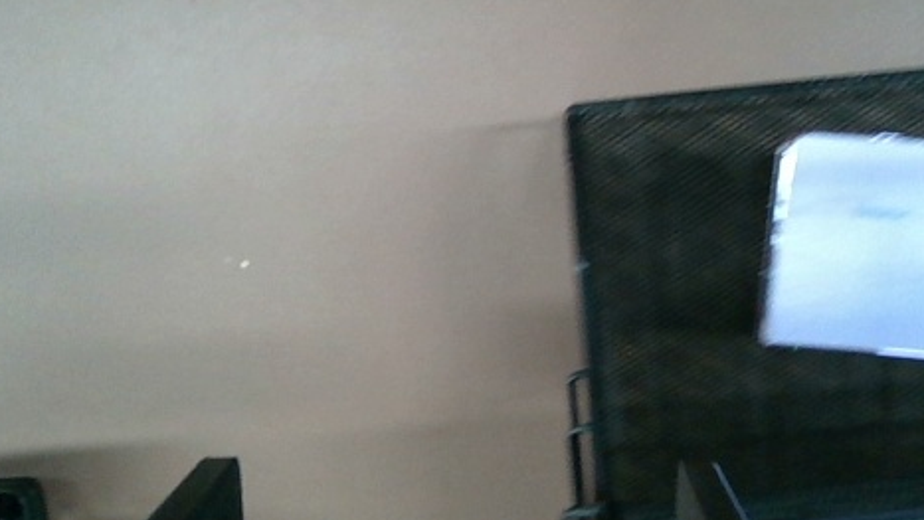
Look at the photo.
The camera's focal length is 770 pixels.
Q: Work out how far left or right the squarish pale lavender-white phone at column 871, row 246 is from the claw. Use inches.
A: Right 6 in.
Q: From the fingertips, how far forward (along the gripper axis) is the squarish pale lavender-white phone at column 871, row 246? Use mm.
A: ~134 mm.
